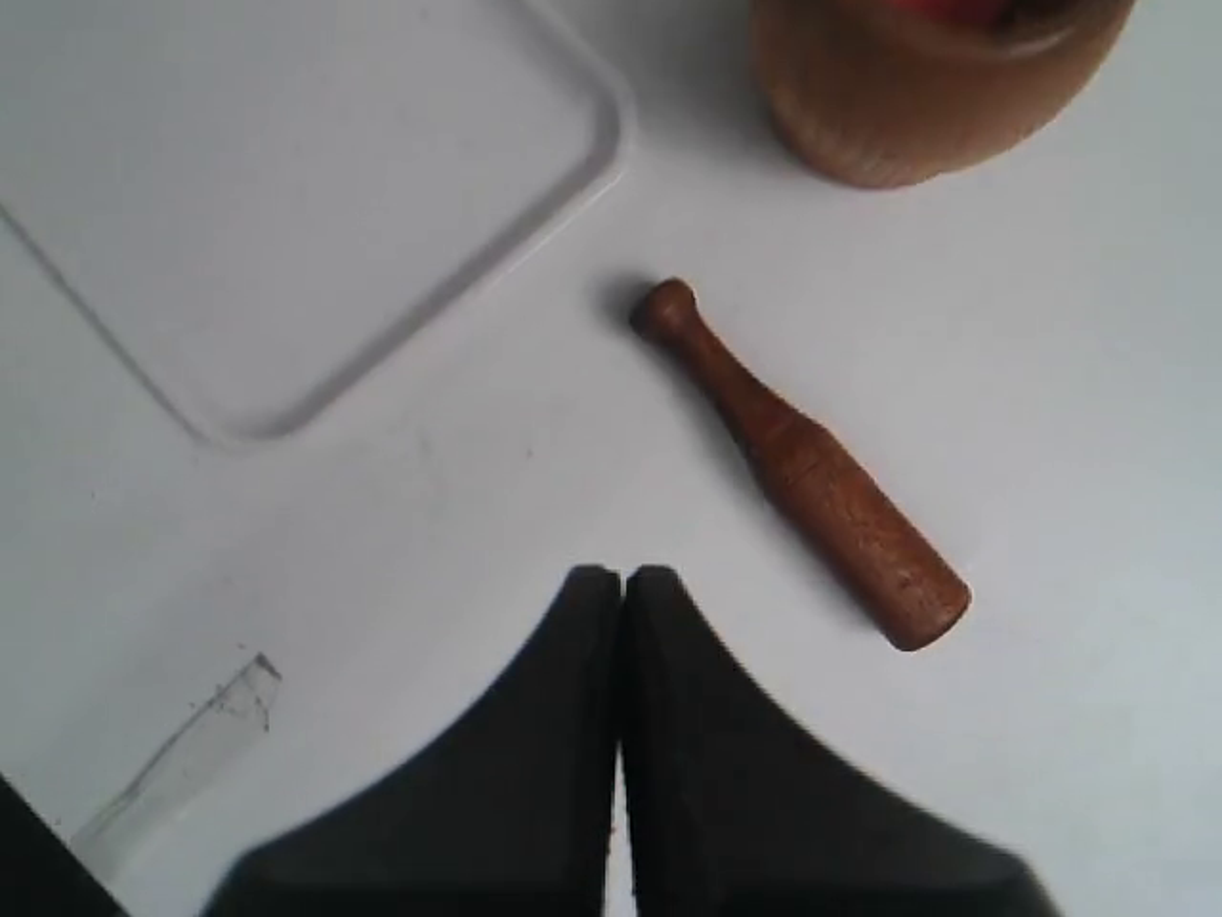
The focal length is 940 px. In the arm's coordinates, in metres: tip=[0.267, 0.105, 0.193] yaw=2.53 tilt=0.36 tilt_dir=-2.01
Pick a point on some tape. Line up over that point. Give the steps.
Tape: pixel (182, 761)
Where the gripper would land: (640, 520)
Error right in the picture ~ -0.155 m
Error up in the picture ~ -0.085 m
Picture right, in the arm's axes = (cos(yaw), sin(yaw)) = (cos(2.53), sin(2.53)) = (-0.819, 0.574)
Picture up, in the arm's axes = (-sin(yaw), cos(yaw)) = (-0.574, -0.819)
Move = error right * picture right + error up * picture up = -0.155 * (-0.819, 0.574) + (-0.085) * (-0.574, -0.819) = (0.176, -0.019) m
Target = tip + move = (0.267, 0.105) + (0.176, -0.019) = (0.443, 0.086) m
Distance to move = sqrt(0.176**2 + (-0.019)**2) = 0.177 m
Already lined up (within 0.02 m)? 0.177 >= 0.02, so no
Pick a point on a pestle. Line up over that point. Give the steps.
Pestle: pixel (802, 465)
Where the gripper would land: (640, 520)
Error right in the picture ~ 0.051 m
Error up in the picture ~ 0.022 m
Picture right, in the arm's axes = (cos(yaw), sin(yaw)) = (cos(2.53), sin(2.53)) = (-0.819, 0.574)
Picture up, in the arm's axes = (-sin(yaw), cos(yaw)) = (-0.574, -0.819)
Move = error right * picture right + error up * picture up = 0.051 * (-0.819, 0.574) + 0.022 * (-0.574, -0.819) = (-0.054, 0.011) m
Target = tip + move = (0.267, 0.105) + (-0.054, 0.011) = (0.213, 0.116) m
Distance to move = sqrt((-0.054)**2 + 0.011**2) = 0.055 m
Already lined up (within 0.02 m)? 0.055 >= 0.02, so no
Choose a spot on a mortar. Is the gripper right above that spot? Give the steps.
Mortar: pixel (930, 86)
Where the gripper would land: (640, 520)
Error right in the picture ~ 0.070 m
Error up in the picture ~ 0.119 m
Picture right, in the arm's axes = (cos(yaw), sin(yaw)) = (cos(2.53), sin(2.53)) = (-0.819, 0.574)
Picture up, in the arm's axes = (-sin(yaw), cos(yaw)) = (-0.574, -0.819)
Move = error right * picture right + error up * picture up = 0.070 * (-0.819, 0.574) + 0.119 * (-0.574, -0.819) = (-0.126, -0.057) m
Target = tip + move = (0.267, 0.105) + (-0.126, -0.057) = (0.141, 0.048) m
Distance to move = sqrt((-0.126)**2 + (-0.057)**2) = 0.138 m
Lined up (within 0.02 m)? 0.138 >= 0.02, so no
